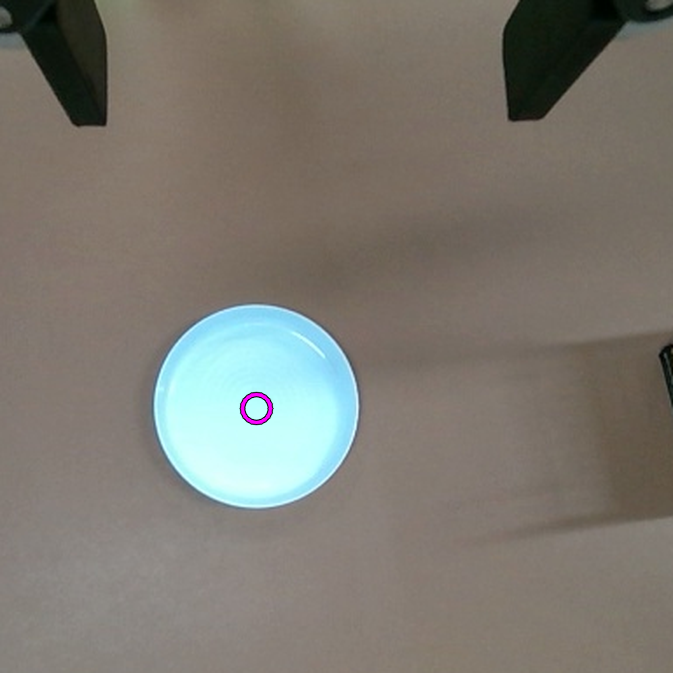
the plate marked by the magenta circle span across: 0.187 m.
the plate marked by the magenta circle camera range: 0.624 m.
